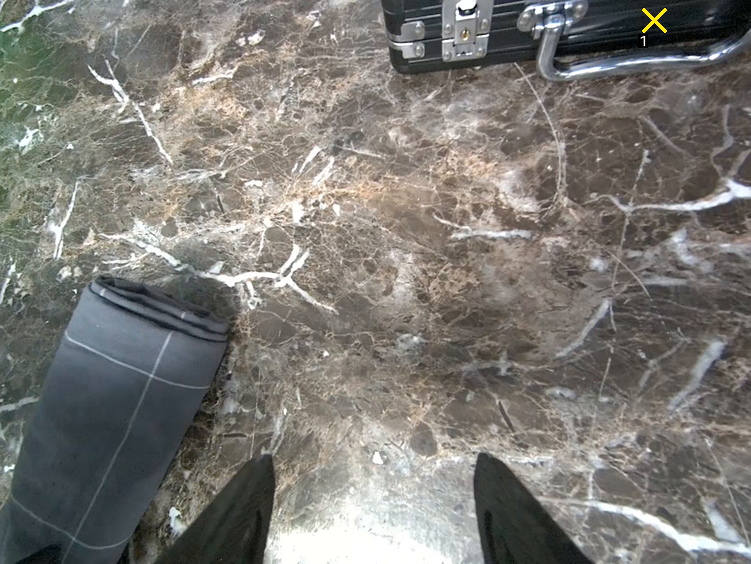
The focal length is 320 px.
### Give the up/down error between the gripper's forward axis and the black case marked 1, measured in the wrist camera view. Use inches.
5.3 in up

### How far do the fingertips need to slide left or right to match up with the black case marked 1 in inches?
6.3 in right

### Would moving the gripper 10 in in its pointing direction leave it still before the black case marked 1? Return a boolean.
false

